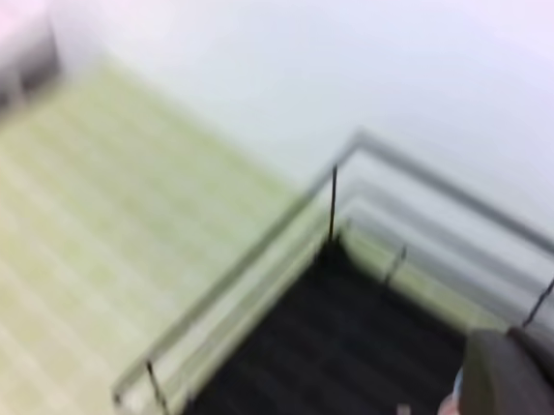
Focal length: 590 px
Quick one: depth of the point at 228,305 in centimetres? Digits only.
57.3

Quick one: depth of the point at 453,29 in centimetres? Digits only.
42.7

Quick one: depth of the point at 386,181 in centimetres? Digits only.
56.6

